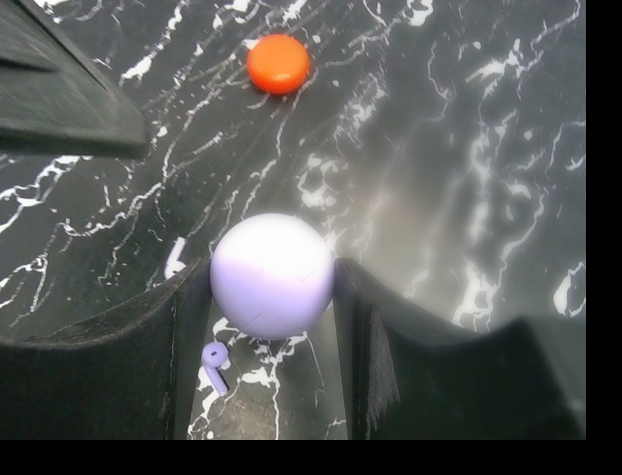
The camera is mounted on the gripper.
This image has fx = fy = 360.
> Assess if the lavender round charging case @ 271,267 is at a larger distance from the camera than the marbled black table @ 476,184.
no
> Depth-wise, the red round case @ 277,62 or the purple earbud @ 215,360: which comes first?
purple earbud
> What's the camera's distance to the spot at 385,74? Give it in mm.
297
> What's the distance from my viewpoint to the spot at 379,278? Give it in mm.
249
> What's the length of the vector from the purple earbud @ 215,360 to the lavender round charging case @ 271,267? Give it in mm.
125
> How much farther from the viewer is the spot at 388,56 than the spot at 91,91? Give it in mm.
175
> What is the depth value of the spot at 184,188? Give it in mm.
274
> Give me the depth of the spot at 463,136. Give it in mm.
278
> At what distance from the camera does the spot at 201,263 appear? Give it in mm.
133
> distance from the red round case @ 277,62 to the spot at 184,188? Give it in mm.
121
